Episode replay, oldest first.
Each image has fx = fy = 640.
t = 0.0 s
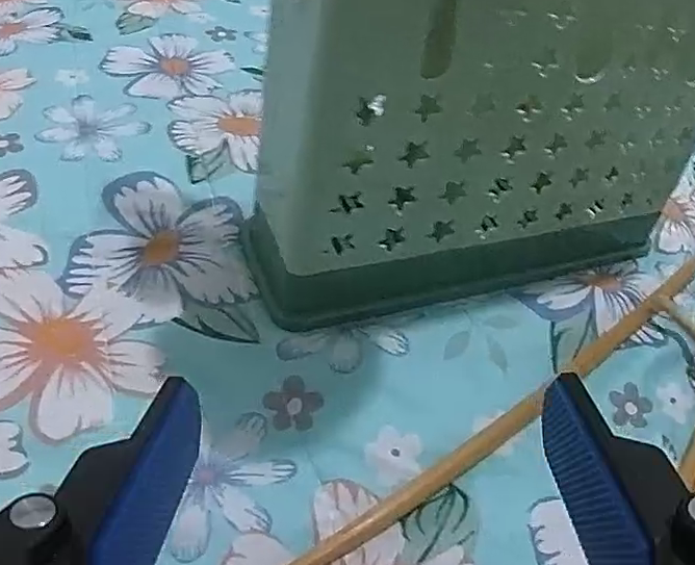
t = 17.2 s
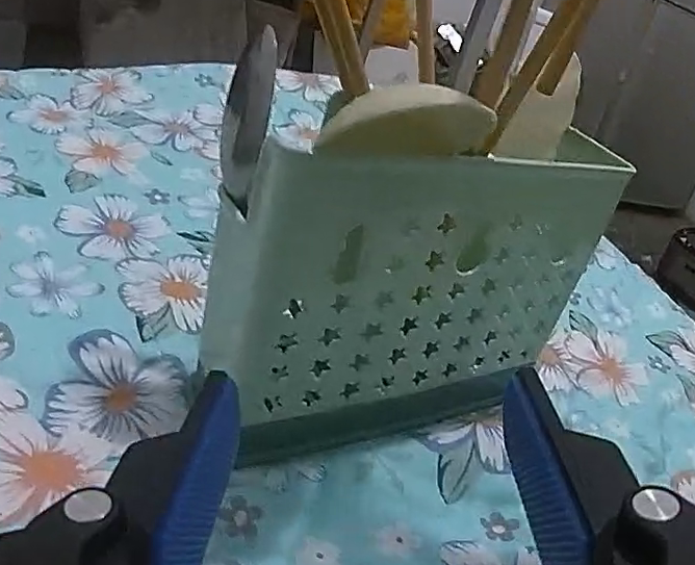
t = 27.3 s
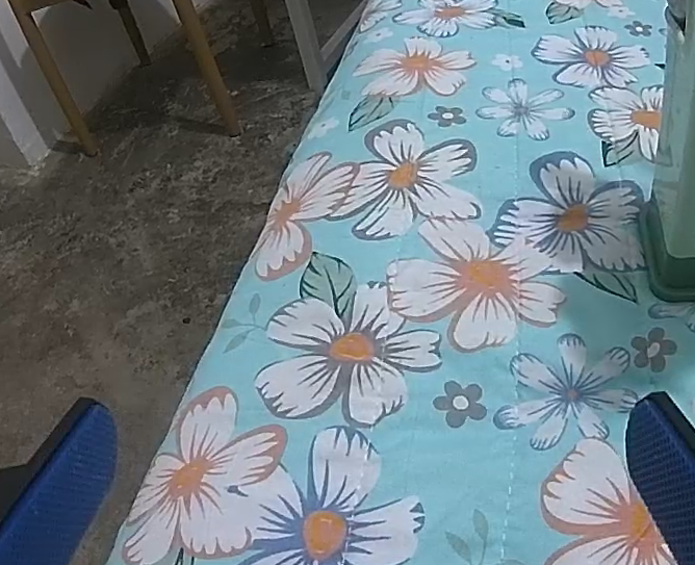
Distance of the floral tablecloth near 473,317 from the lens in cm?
~24.4 centimeters
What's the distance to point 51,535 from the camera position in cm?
~8.6 centimeters
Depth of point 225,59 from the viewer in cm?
~140.0 centimeters
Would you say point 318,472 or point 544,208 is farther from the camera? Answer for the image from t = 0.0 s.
point 544,208
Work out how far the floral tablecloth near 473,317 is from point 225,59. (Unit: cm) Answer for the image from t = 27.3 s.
~131.3 centimeters
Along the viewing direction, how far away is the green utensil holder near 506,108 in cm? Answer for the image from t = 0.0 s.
~18.1 centimeters
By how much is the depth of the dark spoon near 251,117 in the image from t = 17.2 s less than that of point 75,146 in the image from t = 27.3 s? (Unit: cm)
109.3 centimeters
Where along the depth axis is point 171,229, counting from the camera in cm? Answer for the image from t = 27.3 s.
~106.5 centimeters
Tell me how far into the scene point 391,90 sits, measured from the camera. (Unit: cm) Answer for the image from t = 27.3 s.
~34.4 centimeters
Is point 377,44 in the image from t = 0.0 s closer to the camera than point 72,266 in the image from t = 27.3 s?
yep
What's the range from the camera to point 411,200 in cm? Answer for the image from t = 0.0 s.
~19.6 centimeters
